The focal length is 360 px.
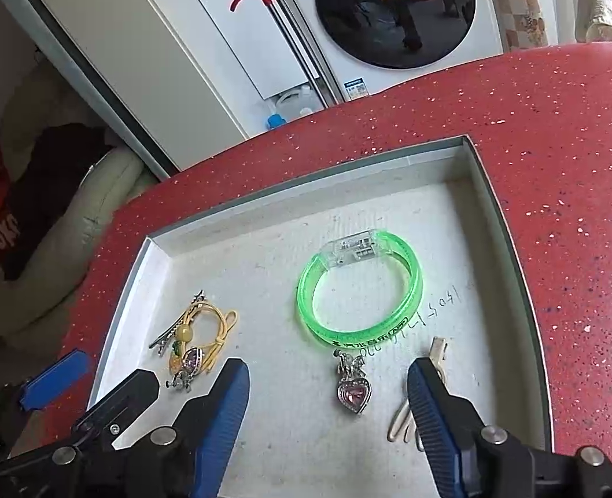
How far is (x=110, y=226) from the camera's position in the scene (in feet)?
1.627

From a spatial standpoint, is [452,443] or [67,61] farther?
[67,61]

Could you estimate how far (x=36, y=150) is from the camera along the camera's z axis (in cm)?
104.9

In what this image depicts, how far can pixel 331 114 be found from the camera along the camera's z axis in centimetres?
37.7

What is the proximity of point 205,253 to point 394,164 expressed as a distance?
7.15 inches

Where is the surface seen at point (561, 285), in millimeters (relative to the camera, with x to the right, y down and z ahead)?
(139, 17, 157)

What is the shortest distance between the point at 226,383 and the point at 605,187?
0.251 metres

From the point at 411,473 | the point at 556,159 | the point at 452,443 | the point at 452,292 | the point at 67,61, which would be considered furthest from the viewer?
the point at 67,61

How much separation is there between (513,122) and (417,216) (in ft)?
0.431

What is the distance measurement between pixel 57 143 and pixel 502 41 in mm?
1649

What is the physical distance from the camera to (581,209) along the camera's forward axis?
17.6 cm

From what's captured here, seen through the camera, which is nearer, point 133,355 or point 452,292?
point 452,292

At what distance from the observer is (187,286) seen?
0.976 ft

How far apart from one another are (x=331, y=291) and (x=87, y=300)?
348mm

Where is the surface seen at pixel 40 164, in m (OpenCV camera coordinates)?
(-0.982, -0.333, 1.022)

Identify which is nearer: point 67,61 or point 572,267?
point 572,267

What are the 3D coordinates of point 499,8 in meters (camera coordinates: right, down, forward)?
(0.629, -0.832, 0.868)

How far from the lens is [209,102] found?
2.940 ft

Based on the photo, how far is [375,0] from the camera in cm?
88.2

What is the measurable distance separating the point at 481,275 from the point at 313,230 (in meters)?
0.128

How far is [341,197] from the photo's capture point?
26.3cm

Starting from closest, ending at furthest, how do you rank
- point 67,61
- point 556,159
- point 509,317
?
point 509,317, point 556,159, point 67,61

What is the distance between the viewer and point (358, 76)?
1098 millimetres
